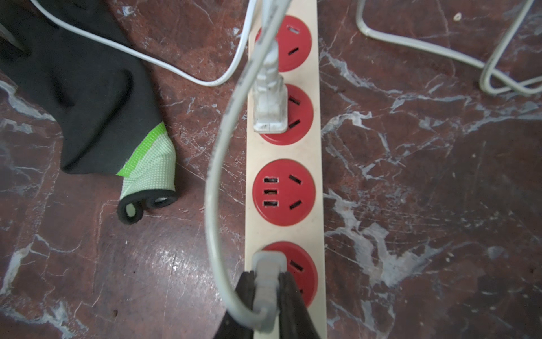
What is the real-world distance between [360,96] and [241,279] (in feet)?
0.463

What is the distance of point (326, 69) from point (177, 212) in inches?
6.14

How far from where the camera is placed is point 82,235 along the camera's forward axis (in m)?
0.155

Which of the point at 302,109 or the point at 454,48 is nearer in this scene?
the point at 302,109

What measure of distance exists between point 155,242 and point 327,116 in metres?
0.160

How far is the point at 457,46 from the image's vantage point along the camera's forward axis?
141 mm

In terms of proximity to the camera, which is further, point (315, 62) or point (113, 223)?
point (113, 223)

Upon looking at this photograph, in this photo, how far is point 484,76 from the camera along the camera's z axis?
136 millimetres

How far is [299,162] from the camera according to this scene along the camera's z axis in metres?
0.114

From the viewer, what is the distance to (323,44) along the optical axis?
0.153 meters

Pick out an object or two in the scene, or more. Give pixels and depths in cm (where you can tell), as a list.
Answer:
- black glove (87, 102): 14.8 cm
- limp grey cord (214, 164)
- plug (268, 264)
- power strip (318, 147): 11.4 cm

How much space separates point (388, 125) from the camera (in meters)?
0.140

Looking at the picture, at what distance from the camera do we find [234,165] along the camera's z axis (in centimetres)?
14.8

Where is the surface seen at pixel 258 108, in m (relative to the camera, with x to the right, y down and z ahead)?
(-0.003, -0.031, 0.101)

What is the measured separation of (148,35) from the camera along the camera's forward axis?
0.171 m

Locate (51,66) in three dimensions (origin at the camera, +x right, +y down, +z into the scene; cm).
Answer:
(-17.8, -8.2, 16.0)

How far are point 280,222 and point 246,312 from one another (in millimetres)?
50

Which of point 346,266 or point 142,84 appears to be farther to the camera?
point 142,84
